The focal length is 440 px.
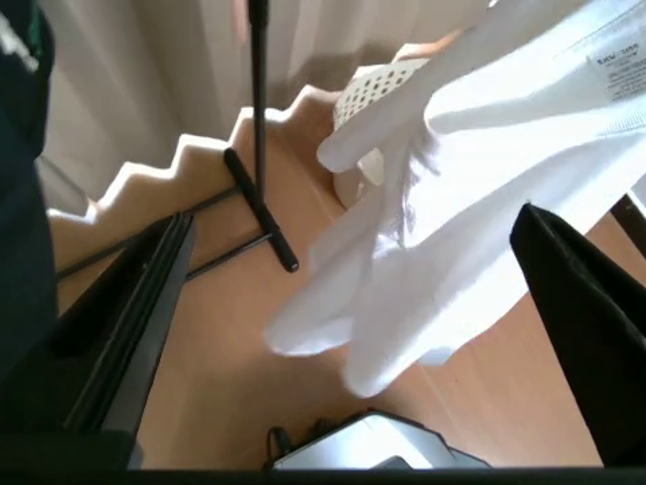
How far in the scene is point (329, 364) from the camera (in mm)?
1187

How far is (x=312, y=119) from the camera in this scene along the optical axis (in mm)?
1400

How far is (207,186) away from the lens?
1.284 meters

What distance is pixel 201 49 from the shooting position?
2.989 feet

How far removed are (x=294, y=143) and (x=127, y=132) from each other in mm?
493

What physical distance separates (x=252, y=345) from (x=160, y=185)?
0.527m

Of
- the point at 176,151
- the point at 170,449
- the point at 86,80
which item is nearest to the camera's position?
the point at 86,80

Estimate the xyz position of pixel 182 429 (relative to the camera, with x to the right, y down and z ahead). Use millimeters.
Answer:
(-350, 464, 1097)

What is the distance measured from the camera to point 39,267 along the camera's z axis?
1.653ft

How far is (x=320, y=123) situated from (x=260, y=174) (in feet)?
1.523

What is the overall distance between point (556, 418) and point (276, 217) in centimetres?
96.5

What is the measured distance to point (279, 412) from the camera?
113.5cm

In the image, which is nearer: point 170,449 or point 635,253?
point 170,449

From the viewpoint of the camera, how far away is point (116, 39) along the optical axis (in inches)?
31.26

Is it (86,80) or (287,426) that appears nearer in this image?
(86,80)

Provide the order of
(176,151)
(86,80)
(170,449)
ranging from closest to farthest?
1. (86,80)
2. (170,449)
3. (176,151)

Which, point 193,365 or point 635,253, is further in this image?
point 635,253

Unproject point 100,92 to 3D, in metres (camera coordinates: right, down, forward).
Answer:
(-0.453, -0.306, 0.894)

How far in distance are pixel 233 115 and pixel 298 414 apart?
0.832 meters

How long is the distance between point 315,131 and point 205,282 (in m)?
0.573

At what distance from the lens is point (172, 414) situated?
3.622 ft

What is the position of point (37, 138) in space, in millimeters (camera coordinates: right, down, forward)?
(-393, -144, 602)

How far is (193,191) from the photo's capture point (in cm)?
127.5
